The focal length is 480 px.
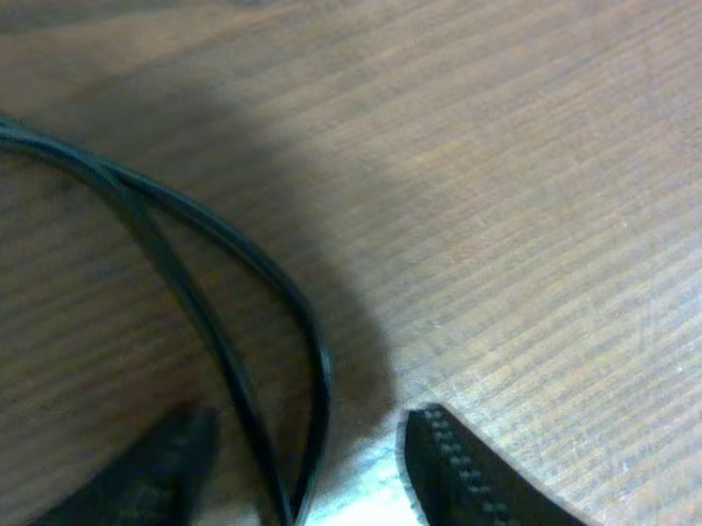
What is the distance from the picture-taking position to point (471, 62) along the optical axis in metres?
0.116

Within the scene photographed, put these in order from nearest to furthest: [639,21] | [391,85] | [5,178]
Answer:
[5,178]
[391,85]
[639,21]

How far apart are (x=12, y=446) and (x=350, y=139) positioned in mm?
94

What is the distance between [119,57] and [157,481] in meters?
0.081

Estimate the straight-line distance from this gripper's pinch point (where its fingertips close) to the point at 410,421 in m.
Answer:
0.025

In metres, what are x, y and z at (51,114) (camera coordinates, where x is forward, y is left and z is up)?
(0.089, 0.059, 0.029)

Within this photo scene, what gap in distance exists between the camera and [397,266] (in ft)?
0.361

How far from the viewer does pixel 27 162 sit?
0.088m

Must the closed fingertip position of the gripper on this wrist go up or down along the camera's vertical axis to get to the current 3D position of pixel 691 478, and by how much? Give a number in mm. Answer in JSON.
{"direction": "down", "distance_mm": 24}

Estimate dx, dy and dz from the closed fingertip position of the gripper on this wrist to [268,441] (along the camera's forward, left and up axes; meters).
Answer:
(0.005, 0.009, -0.004)

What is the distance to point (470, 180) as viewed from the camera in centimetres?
11.6

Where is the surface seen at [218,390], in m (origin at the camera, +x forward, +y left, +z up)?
(0.098, 0.028, -0.027)

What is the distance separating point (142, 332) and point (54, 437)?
2.6cm

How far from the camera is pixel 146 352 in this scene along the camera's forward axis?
0.308 feet

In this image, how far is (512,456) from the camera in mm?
118

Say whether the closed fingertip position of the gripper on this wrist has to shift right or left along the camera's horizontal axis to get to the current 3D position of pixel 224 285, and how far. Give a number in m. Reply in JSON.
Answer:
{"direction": "left", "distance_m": 0.018}

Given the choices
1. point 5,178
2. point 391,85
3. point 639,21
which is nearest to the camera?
point 5,178

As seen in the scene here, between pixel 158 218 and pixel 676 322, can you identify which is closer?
pixel 158 218

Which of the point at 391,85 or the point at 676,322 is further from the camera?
the point at 676,322

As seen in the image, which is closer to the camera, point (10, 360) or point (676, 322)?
point (10, 360)

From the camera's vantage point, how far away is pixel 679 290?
0.436 ft

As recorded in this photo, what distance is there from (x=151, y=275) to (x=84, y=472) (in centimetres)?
4.2

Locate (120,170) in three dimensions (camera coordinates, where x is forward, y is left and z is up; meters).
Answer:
(0.092, 0.046, 0.019)

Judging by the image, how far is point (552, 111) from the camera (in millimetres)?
122

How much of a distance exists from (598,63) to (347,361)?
10.0 cm

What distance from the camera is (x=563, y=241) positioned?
12.3 cm

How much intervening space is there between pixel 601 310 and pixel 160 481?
0.110 metres
